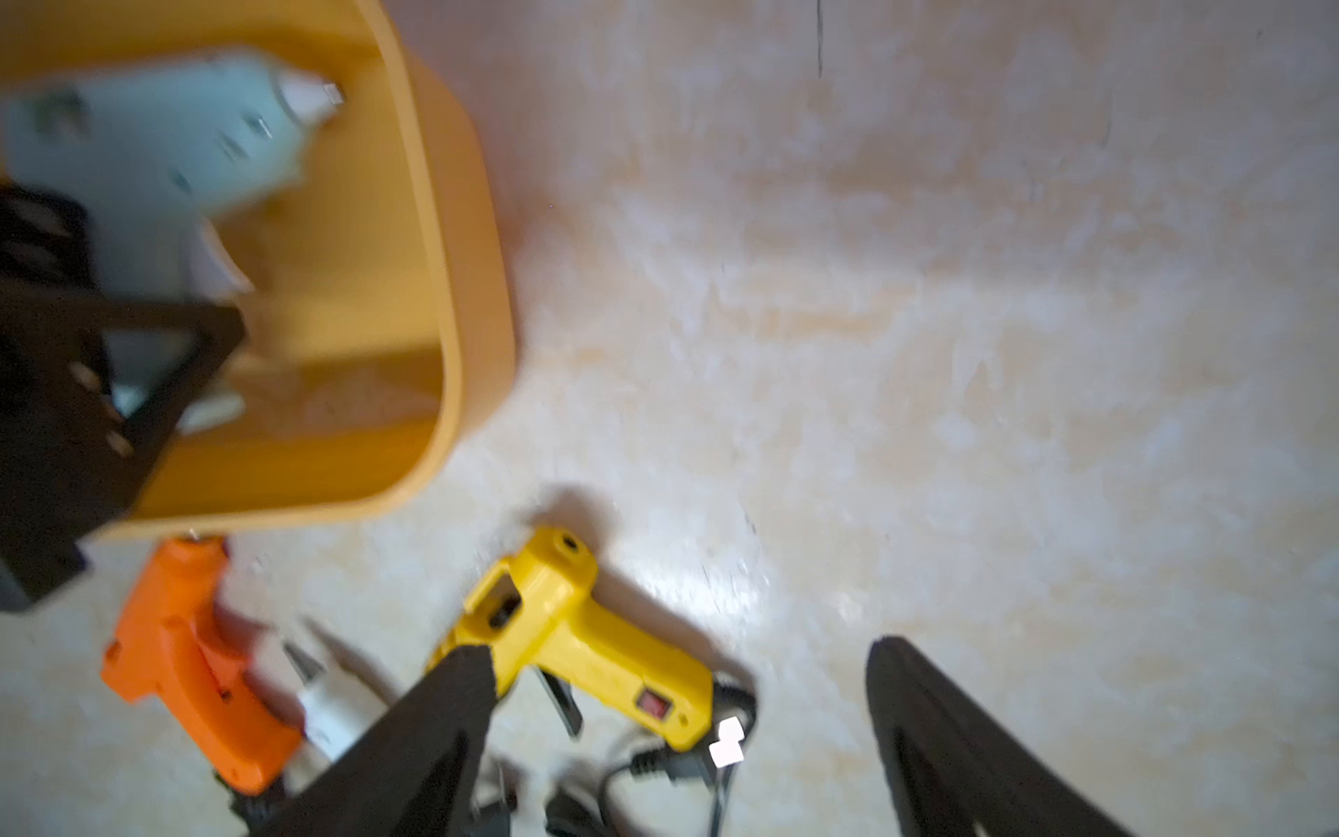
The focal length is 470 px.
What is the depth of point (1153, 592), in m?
0.20
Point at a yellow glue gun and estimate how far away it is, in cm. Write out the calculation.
Location: (532, 614)
Endpoints: (474, 588), (712, 702)
Apparent span = √((712 − 474)² + (702 − 588)²) = 264 px
Physical span ≈ 11.8 cm
Depth = focal length × physical span ÷ apparent span = 470 × 11.8 ÷ 264 = 21.0 cm
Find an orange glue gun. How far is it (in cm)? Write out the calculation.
Location: (169, 658)
Endpoints: (145, 567), (234, 787)
Apparent span = √((234 − 145)² + (787 − 567)²) = 237 px
Physical span ≈ 11.8 cm
Depth = focal length × physical span ÷ apparent span = 470 × 11.8 ÷ 237 = 23.4 cm
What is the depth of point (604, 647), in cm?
20.9
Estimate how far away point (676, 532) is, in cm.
21.8
